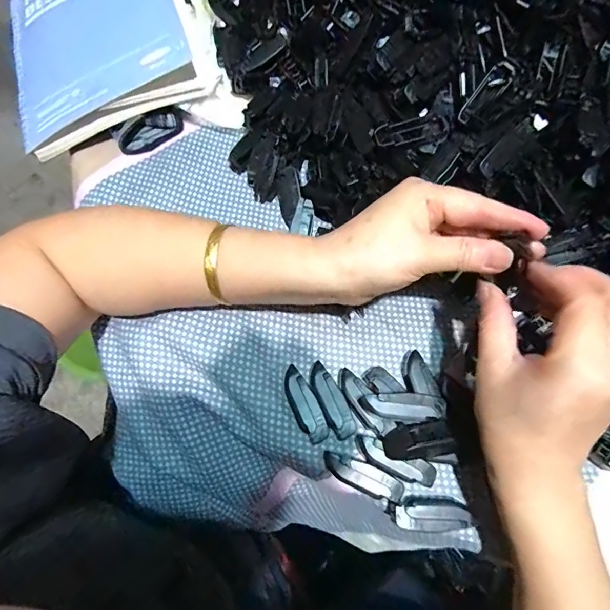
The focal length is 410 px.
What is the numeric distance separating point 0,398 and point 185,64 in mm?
284

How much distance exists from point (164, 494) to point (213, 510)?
0.045m

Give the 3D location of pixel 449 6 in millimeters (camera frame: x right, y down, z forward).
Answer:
(105, -216, 298)

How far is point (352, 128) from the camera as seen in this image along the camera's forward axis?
32.7 cm

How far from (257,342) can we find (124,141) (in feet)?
0.724

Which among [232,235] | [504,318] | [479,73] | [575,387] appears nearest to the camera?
[575,387]

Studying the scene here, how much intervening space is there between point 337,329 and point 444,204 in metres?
0.129

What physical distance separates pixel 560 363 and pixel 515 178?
0.159 metres

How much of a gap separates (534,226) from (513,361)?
0.246 ft

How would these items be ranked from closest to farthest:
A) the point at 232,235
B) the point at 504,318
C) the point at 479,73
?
1. the point at 504,318
2. the point at 232,235
3. the point at 479,73

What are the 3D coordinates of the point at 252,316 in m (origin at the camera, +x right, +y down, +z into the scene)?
(-0.041, 0.009, 0.321)

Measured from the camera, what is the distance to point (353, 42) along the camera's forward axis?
1.112 feet

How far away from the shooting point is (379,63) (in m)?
0.309

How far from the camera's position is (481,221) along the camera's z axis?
232 mm

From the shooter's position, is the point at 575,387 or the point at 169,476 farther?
the point at 169,476

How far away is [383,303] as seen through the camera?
0.329 metres

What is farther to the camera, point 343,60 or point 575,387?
point 343,60

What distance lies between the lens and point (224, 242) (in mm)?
260

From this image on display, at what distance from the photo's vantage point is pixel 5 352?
0.739 ft

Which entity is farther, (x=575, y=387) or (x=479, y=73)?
(x=479, y=73)

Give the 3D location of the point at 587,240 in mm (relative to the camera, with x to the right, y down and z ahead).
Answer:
(213, -48, 310)

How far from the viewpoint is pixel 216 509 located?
14.51 inches

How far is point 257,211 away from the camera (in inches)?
14.15
